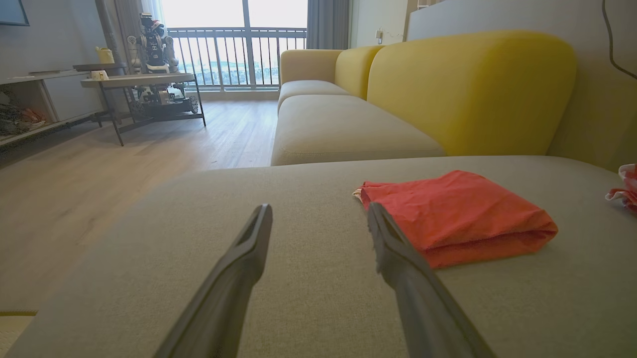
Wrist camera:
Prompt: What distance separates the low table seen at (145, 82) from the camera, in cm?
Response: 171.6 cm

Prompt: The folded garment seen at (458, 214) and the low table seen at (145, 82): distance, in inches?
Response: 83.5 in

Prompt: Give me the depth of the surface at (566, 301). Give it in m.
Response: 0.238 m

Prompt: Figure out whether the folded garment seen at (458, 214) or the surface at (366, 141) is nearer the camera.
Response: The folded garment seen at (458, 214)

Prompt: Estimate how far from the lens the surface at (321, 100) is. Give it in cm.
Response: 139.8 cm

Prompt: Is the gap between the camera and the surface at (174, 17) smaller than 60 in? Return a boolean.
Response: False

